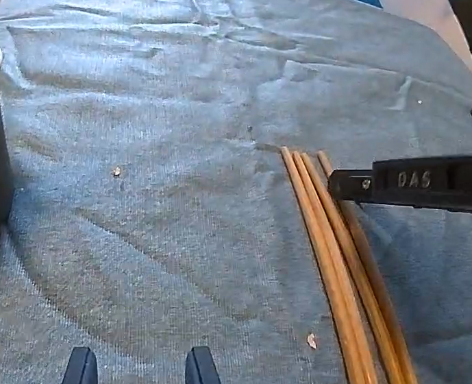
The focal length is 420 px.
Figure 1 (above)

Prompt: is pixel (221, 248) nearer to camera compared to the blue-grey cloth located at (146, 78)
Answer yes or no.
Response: yes

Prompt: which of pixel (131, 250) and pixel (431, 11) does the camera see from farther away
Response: pixel (431, 11)

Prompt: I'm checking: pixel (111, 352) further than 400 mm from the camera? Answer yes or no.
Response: no

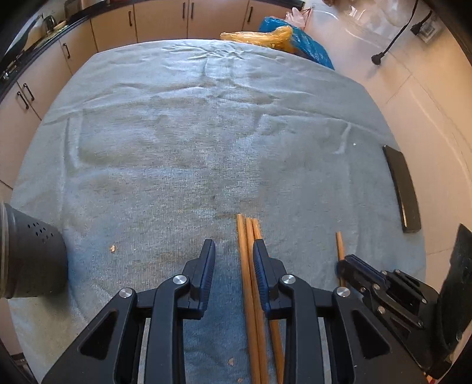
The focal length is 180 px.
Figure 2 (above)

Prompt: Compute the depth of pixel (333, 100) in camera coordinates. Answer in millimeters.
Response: 258

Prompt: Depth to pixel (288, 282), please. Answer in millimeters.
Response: 74

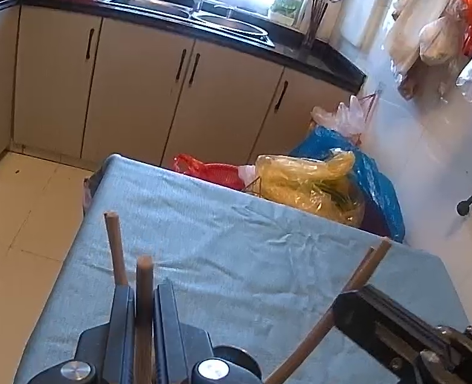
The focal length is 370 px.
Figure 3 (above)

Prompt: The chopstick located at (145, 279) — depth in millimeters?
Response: 112

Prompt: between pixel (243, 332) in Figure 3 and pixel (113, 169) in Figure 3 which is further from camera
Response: pixel (113, 169) in Figure 3

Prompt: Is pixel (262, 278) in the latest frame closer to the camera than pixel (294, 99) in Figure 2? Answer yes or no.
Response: no

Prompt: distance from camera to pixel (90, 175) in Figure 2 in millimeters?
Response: 143

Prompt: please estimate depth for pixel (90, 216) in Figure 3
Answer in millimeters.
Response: 448

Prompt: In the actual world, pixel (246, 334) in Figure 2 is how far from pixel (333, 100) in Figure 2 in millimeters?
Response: 364

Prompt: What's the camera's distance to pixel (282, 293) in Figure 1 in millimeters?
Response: 215

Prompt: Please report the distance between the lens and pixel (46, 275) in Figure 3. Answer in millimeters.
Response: 1126

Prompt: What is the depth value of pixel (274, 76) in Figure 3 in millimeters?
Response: 1449

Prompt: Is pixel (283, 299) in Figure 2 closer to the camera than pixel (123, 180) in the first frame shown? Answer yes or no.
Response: yes

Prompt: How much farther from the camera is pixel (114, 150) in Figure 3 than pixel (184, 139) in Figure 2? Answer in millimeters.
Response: 1439

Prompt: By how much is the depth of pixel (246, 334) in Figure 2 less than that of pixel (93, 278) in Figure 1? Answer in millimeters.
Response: 67

